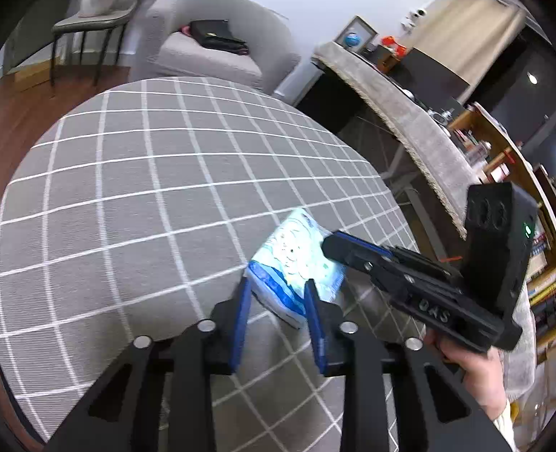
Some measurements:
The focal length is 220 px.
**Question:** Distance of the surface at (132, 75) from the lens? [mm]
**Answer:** Looks like 626 millimeters.

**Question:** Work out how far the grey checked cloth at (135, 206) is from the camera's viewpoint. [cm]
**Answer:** That's 11.5 centimeters.

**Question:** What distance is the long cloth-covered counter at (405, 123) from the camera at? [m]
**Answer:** The long cloth-covered counter at (405, 123) sits about 0.774 meters away.

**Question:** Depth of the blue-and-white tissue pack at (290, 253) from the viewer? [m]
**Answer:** I'd say 0.142 meters.

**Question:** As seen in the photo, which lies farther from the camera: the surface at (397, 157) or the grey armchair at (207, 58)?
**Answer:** The surface at (397, 157) is deeper.

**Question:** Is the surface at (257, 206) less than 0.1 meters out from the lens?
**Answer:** no

